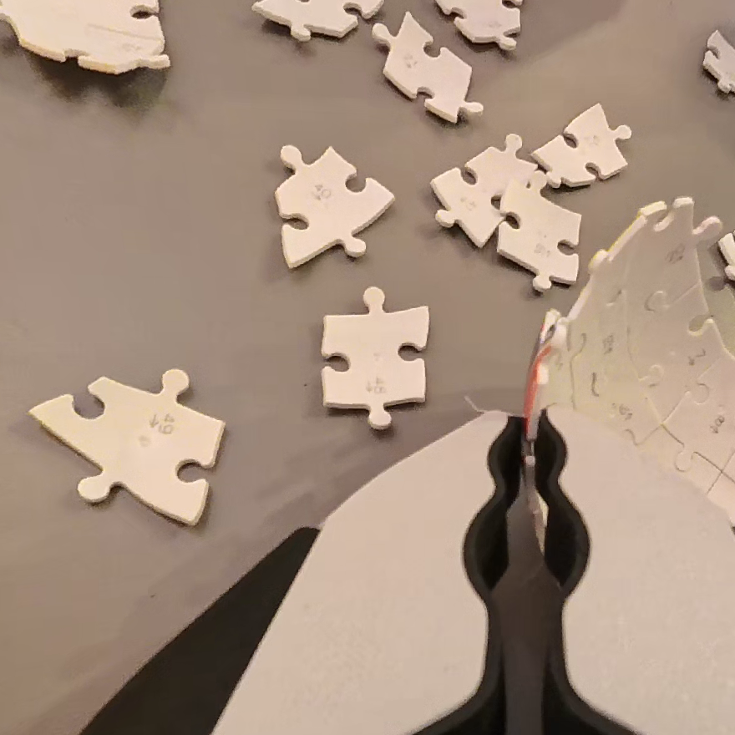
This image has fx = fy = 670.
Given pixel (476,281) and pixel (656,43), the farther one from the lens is pixel (656,43).
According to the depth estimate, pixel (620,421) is seventeen centimetres from the camera.
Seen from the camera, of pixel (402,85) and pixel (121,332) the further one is pixel (402,85).
